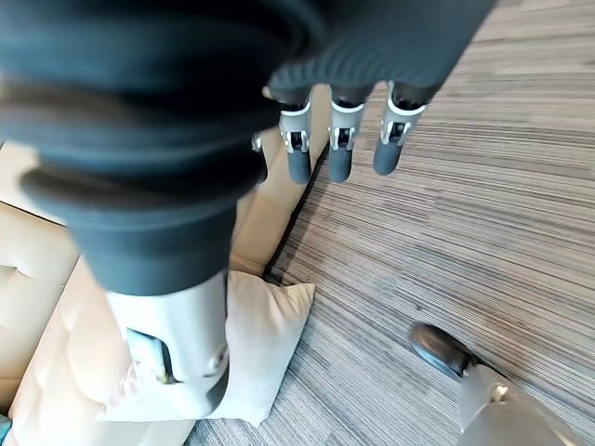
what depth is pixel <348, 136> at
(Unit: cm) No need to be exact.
14cm
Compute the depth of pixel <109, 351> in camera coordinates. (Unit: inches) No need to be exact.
26in
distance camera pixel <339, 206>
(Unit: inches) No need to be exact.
33in
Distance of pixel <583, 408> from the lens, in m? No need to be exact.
0.44m
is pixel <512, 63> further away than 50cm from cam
Yes
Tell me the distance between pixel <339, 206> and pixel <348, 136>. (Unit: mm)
718mm
